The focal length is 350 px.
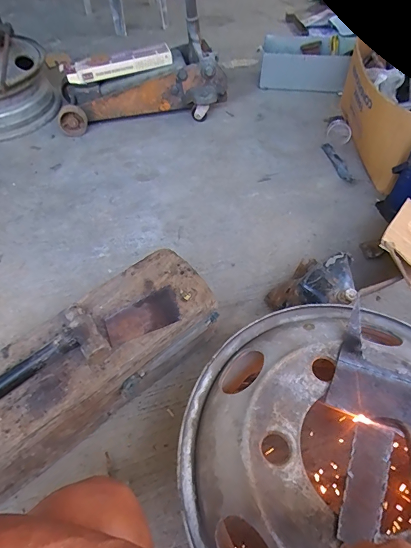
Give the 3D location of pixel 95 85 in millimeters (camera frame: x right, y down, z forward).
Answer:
(-365, -624, 1162)

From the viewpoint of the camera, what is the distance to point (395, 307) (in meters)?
0.763

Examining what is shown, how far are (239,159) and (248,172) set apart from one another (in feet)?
0.220

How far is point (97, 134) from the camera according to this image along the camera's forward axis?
1.175 meters

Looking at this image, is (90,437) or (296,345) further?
(90,437)

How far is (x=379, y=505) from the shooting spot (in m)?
0.369

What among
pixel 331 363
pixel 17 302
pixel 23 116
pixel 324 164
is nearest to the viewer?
pixel 331 363

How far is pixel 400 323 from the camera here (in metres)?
0.547

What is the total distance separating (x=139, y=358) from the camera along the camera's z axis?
563 mm

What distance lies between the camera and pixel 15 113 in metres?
1.163

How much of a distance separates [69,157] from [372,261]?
2.987 feet

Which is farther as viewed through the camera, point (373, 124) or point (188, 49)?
point (188, 49)

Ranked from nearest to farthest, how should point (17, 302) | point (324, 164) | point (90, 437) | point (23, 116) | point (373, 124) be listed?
point (90, 437) → point (17, 302) → point (373, 124) → point (324, 164) → point (23, 116)

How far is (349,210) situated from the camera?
0.947 meters

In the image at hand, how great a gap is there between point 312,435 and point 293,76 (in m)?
1.257

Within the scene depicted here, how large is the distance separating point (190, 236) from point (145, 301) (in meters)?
0.349

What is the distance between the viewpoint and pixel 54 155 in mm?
1081

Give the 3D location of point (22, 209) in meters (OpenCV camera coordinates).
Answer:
(-0.492, -0.173, 0.943)

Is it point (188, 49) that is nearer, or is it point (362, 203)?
point (362, 203)

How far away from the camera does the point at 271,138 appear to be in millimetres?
1162

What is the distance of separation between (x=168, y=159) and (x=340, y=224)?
1.811ft

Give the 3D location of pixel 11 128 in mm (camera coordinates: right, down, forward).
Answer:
(-649, -486, 1177)

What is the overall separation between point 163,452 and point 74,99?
115.1cm
